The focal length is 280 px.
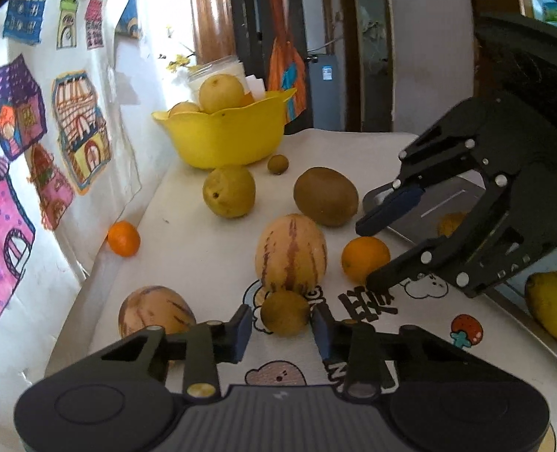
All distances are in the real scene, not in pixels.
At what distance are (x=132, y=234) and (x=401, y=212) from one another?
0.739 feet

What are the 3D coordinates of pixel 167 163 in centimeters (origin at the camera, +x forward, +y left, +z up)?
(41.5, 18.1, 10.5)

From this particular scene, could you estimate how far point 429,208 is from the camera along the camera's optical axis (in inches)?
10.23

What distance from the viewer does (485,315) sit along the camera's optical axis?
0.14 metres

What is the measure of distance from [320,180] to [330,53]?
2.29 m

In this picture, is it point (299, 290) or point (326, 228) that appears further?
point (326, 228)

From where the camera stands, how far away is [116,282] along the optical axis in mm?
202

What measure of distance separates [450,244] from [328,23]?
244.3cm

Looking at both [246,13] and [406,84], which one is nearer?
[246,13]

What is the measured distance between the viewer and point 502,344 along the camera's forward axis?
0.12 meters

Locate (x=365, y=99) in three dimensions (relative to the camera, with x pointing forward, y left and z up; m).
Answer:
(2.069, -0.728, 1.089)

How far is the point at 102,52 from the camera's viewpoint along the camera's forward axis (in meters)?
0.20

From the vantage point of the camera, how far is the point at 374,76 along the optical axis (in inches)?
75.98

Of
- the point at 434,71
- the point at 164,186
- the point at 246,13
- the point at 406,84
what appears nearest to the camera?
the point at 164,186

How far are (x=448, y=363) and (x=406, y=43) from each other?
160.3 cm

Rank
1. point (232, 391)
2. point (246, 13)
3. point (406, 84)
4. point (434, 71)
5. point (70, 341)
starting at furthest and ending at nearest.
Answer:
point (406, 84)
point (434, 71)
point (246, 13)
point (70, 341)
point (232, 391)

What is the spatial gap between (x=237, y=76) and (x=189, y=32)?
190mm

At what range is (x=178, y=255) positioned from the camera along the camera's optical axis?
231 mm

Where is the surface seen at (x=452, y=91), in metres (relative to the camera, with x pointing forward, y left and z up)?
(0.885, -0.732, 0.588)

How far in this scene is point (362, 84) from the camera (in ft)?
6.64

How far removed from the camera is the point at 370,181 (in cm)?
32.7

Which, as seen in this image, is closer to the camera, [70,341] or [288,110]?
[70,341]

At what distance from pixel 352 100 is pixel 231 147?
7.130 ft
